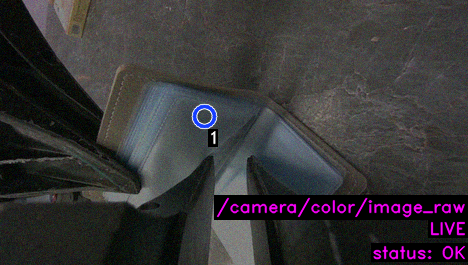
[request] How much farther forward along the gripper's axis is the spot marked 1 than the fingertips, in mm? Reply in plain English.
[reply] Roughly 5mm ahead of the tips.
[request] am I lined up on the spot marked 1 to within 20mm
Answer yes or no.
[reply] no
